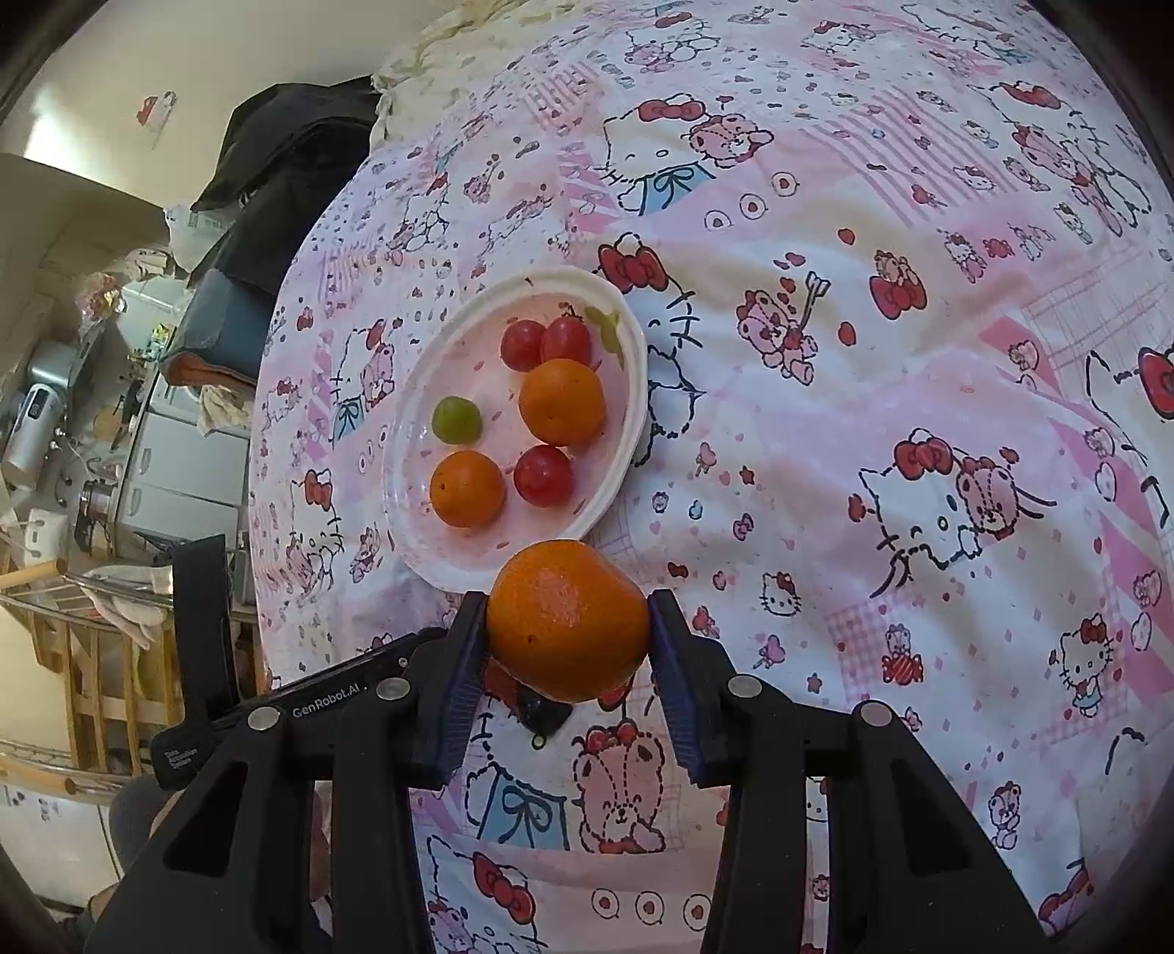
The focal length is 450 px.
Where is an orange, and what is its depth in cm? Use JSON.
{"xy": [564, 617], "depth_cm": 10.1}
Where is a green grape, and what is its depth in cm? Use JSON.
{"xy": [454, 419], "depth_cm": 27.6}
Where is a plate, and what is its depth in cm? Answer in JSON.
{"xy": [462, 362], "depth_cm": 30.7}
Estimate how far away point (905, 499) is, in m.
0.12
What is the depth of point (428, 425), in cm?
31.0
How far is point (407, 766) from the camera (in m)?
0.06
